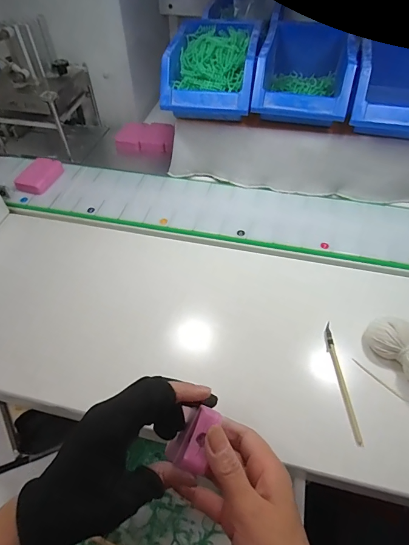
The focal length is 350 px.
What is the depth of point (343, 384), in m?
0.364
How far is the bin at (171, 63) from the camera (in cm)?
52.1
